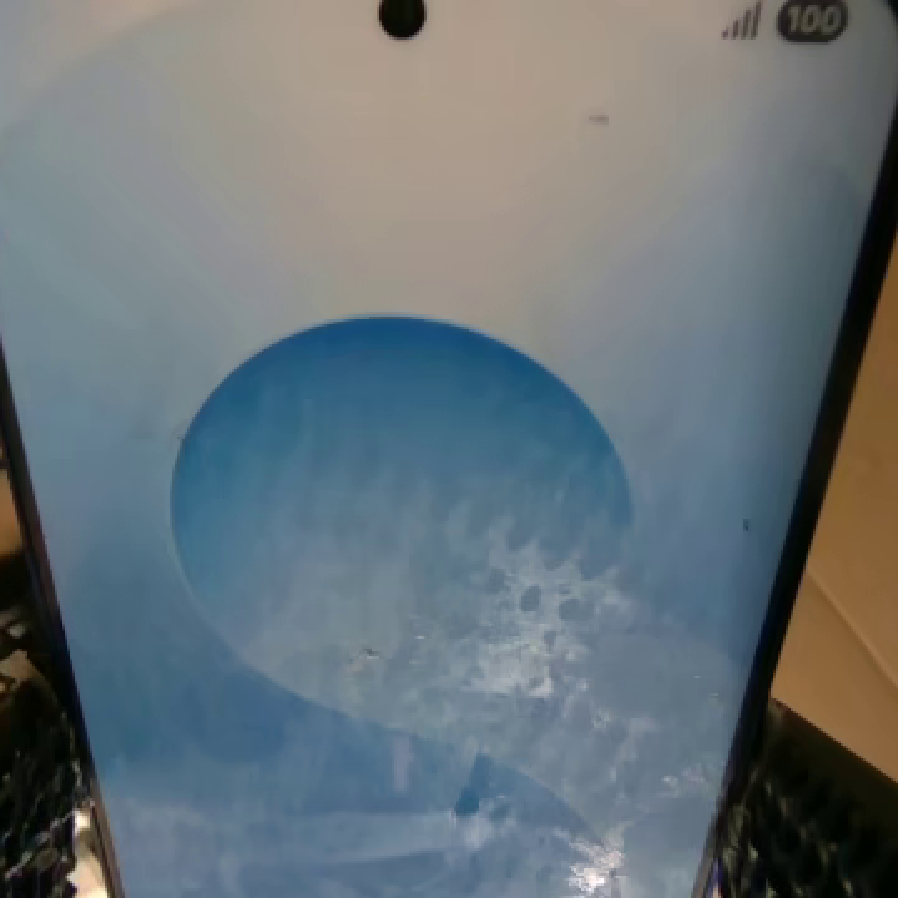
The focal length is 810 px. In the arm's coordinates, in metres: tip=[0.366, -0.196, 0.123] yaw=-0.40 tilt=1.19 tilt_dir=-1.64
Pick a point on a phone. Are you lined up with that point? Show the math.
Phone: at (422, 260)
Spot straight below the gripper: (406, 736)
Error right in the image: about 0.032 m
Error up in the image: about 0.029 m
Image right, in the arm's axes = (cos(yaw), sin(yaw)) = (cos(-0.40), sin(-0.40)) = (0.921, -0.389)
Image up, in the arm's axes = (-sin(yaw), cos(yaw)) = (0.389, 0.921)
Move = error right * image right + error up * image up = 0.032 * (0.921, -0.389) + 0.029 * (0.389, 0.921) = (0.041, 0.014) m
New position = tip + move = (0.366, -0.196) + (0.041, 0.014) = (0.407, -0.182) m
Distance to move = sqrt(0.041^2 + 0.014^2) = 0.043 m
Lined up (within 0.02 m)? 0.043 >= 0.02, so no
